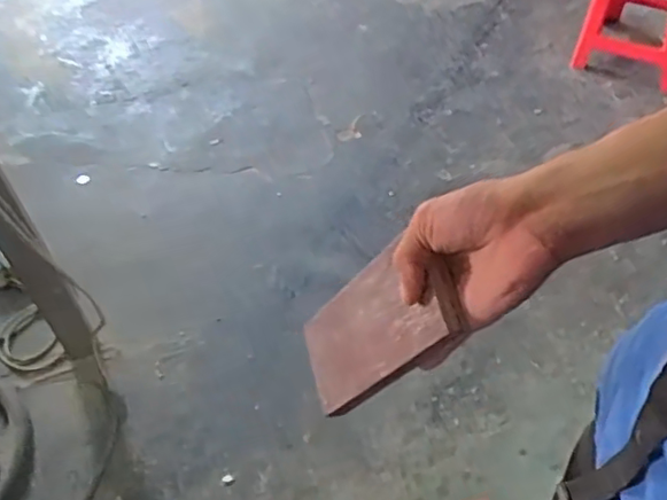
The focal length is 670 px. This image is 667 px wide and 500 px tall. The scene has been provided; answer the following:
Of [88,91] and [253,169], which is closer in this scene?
[253,169]

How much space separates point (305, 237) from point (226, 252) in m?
0.21

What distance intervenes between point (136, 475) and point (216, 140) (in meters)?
1.13

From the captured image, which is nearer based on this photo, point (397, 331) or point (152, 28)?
point (397, 331)

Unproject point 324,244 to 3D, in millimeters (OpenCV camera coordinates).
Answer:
(-24, -14, 1764)

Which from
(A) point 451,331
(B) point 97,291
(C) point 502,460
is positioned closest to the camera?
(A) point 451,331

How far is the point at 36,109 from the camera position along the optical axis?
7.284 ft

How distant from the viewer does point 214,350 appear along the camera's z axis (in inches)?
61.92

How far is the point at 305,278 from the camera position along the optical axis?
171.4 centimetres

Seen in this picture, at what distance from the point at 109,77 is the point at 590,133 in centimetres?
163.4

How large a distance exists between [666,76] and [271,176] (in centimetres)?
123.9

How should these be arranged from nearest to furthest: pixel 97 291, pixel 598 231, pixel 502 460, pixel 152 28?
pixel 598 231
pixel 502 460
pixel 97 291
pixel 152 28

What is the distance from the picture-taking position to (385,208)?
187.6 cm

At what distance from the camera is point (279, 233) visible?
1.79 metres

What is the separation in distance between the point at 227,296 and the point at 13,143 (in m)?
0.97

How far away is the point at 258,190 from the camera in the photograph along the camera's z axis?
76.00 inches

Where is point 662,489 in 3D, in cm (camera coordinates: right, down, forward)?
(20.0, 14.5, 40.7)

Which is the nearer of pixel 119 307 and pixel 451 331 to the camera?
pixel 451 331

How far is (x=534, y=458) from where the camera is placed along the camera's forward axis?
133.3 centimetres

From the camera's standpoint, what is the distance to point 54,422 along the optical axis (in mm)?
1429

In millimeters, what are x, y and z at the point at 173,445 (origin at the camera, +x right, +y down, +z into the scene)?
(-333, 408, 1399)

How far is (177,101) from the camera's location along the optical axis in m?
2.25

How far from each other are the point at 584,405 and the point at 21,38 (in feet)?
7.74
